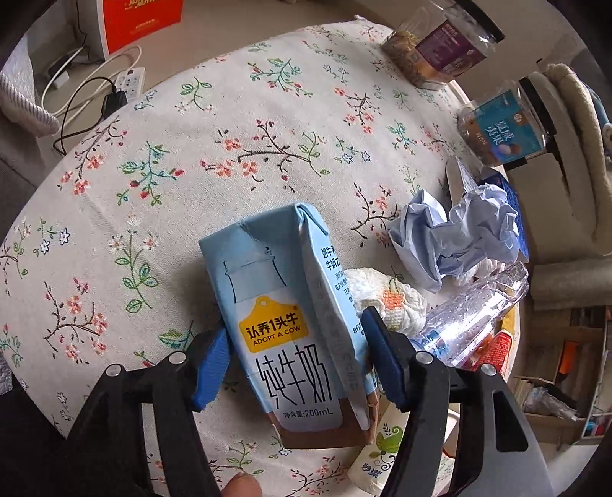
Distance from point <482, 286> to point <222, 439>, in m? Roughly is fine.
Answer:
approximately 0.22 meters
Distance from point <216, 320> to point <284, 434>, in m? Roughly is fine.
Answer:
approximately 0.07 meters
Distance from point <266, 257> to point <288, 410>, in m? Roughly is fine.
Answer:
approximately 0.07 meters
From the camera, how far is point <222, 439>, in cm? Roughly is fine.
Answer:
approximately 10 centimeters
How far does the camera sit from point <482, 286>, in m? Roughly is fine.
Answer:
approximately 0.16 meters
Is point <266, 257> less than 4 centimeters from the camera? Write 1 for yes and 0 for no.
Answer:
0
